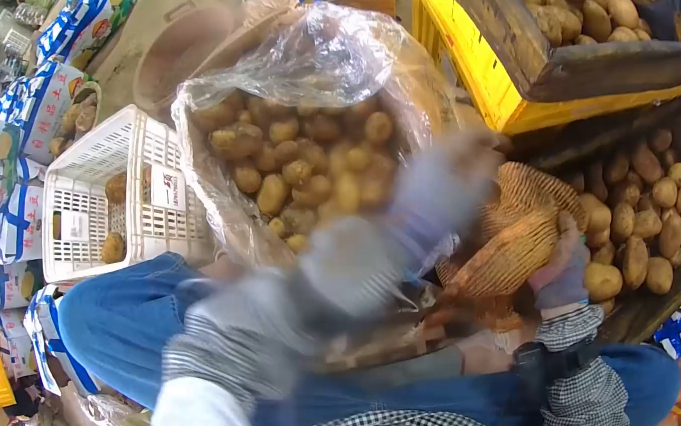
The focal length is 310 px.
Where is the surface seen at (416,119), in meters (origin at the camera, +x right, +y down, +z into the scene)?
(0.112, -0.140, 0.435)

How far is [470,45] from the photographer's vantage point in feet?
1.418

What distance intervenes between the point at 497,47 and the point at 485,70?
0.098m

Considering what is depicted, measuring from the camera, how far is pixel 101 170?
0.778 m

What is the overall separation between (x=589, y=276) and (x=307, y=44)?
0.743m

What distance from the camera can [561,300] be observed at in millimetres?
262

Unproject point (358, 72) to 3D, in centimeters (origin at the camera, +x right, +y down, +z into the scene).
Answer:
(3.1, -26.1, 52.5)

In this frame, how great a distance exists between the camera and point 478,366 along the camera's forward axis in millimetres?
450

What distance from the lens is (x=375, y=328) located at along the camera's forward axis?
610mm

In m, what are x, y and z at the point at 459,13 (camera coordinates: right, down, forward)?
(0.202, -0.356, 0.429)

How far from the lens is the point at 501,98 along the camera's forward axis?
1.283 ft

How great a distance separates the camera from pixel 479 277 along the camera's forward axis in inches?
13.74

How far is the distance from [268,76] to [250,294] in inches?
17.98

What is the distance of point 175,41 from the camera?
829mm

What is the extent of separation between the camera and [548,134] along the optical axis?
1.713 ft

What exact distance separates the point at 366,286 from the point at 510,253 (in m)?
0.210
